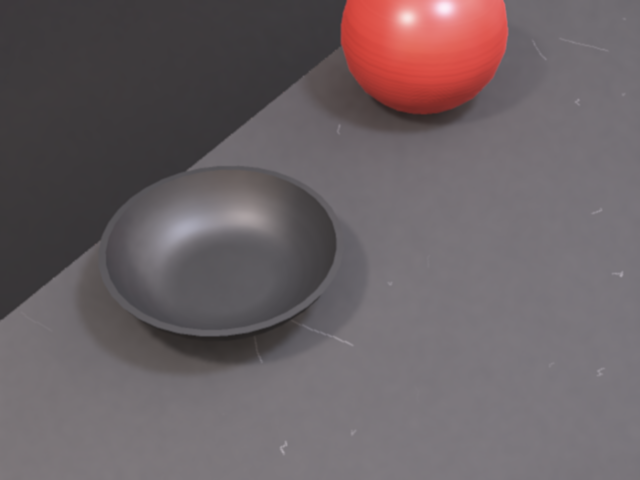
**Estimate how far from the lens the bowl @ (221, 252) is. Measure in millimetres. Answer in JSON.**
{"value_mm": 427}

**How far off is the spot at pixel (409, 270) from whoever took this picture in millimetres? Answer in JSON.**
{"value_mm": 424}

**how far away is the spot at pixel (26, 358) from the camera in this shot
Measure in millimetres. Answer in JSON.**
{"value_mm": 389}

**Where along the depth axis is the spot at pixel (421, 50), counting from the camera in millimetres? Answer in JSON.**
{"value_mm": 455}

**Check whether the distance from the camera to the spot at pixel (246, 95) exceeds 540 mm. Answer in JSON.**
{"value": true}

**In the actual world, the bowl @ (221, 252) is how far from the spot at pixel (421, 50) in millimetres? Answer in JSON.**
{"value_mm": 135}

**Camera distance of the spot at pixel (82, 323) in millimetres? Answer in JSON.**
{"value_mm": 403}

